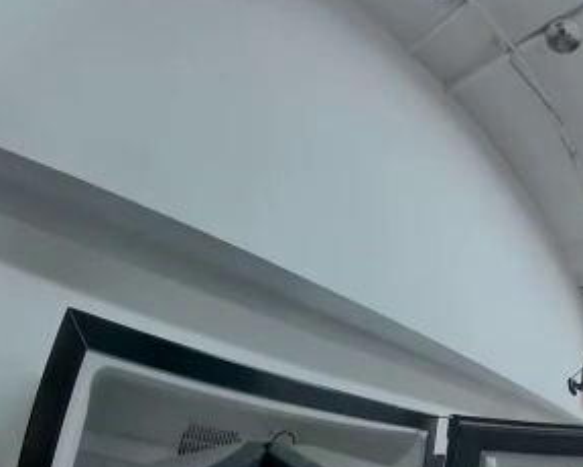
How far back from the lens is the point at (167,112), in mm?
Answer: 623 mm, roughly.
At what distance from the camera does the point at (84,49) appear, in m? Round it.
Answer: The camera is 0.56 m from the point at (84,49).
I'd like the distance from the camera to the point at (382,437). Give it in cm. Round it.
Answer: Roughly 32 cm from the viewpoint.
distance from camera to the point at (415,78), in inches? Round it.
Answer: About 63 in from the camera.
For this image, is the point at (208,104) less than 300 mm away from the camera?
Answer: No.
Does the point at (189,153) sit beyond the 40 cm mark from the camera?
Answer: Yes.
